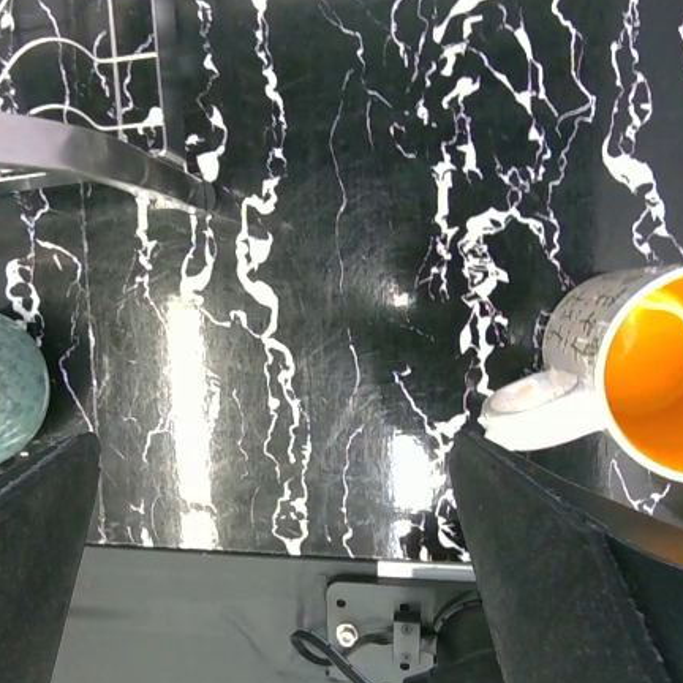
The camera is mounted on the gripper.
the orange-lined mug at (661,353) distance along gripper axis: 14.1 cm
